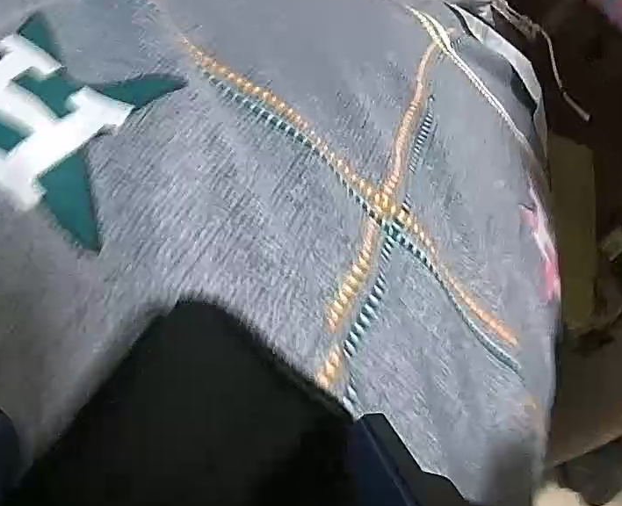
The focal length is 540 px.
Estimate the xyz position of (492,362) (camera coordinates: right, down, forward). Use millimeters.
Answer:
(78, 44, 215)

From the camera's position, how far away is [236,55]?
21.6cm

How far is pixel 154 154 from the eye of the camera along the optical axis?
16.2cm

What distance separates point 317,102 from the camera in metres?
0.23

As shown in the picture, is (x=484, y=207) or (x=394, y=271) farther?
(x=484, y=207)

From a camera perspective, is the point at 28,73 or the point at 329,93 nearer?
the point at 28,73

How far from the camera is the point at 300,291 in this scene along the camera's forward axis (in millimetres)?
167

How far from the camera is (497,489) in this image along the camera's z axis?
0.18 m

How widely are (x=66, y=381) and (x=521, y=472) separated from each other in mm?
176

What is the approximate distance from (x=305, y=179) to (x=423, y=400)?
88 mm

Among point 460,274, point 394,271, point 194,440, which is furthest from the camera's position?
point 460,274

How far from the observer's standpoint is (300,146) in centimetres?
20.2

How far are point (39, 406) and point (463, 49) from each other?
0.39m

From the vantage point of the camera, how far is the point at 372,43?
11.61 inches

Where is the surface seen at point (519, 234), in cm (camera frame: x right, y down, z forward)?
(12.0, -1.1, 29.1)

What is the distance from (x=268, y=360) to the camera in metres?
0.15

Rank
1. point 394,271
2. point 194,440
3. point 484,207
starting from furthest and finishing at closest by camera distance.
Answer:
1. point 484,207
2. point 394,271
3. point 194,440

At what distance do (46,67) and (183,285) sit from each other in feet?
0.30

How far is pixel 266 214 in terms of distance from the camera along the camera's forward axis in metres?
0.17

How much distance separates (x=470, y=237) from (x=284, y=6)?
15.2 centimetres

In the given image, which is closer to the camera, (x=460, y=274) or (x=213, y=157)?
(x=213, y=157)

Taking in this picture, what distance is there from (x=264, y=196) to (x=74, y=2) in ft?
0.38

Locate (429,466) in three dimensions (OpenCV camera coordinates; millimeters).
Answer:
(42, 69, 167)
